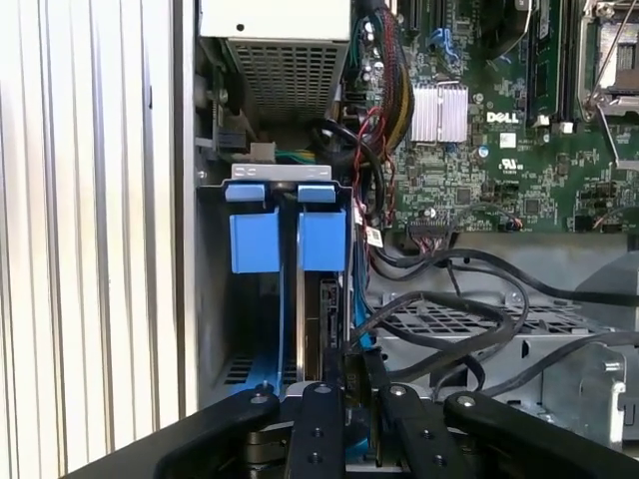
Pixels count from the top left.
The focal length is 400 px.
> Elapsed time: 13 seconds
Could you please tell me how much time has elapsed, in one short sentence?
The elapsed time is 13 seconds.
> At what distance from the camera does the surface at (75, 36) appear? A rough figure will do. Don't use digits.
three hundred nine millimetres
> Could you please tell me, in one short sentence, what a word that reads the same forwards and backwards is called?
It is called a palindrome.
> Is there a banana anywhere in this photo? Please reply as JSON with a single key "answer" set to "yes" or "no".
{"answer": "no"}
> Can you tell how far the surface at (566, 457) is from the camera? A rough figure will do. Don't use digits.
seventy-six millimetres
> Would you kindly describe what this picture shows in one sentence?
A black robotic gripper reaches into an open computer case containing a green circuit board, dark cables and blue plastic parts, with a ridged metal surface to the left.
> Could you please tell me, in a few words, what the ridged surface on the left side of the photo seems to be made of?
Bare, silvery metal
